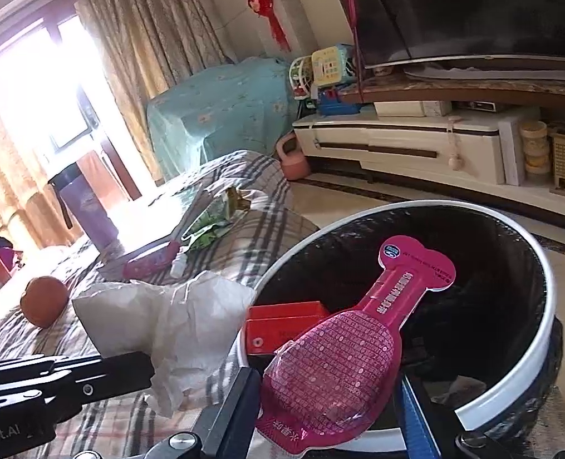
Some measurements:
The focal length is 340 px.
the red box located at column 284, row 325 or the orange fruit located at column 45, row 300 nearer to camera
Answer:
That's the red box.
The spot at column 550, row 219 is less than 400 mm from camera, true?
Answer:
no
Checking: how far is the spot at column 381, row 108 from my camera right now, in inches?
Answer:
49.6 in or so.
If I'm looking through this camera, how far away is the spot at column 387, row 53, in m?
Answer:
Roughly 1.278 m from the viewpoint.
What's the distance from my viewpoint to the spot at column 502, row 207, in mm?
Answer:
Looks like 971 mm.
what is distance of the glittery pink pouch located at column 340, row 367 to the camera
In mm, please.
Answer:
The camera is 107 mm from the glittery pink pouch located at column 340, row 367.
